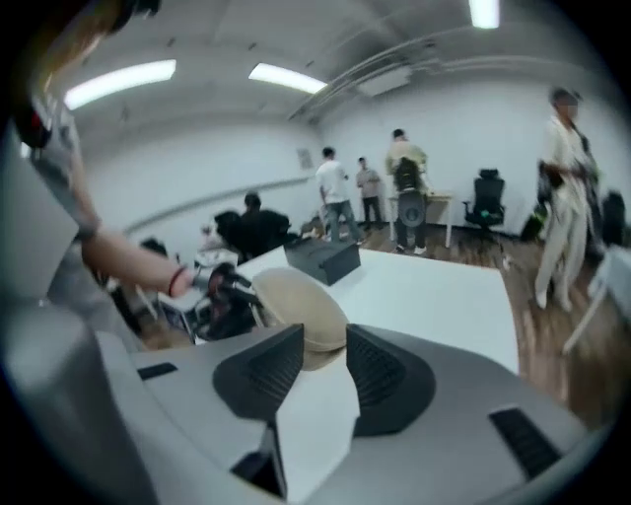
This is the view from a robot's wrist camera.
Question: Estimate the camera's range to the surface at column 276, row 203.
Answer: 3.21 m.

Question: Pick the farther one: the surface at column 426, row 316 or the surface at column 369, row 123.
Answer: The surface at column 369, row 123.

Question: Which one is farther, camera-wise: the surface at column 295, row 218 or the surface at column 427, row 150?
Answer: The surface at column 295, row 218.

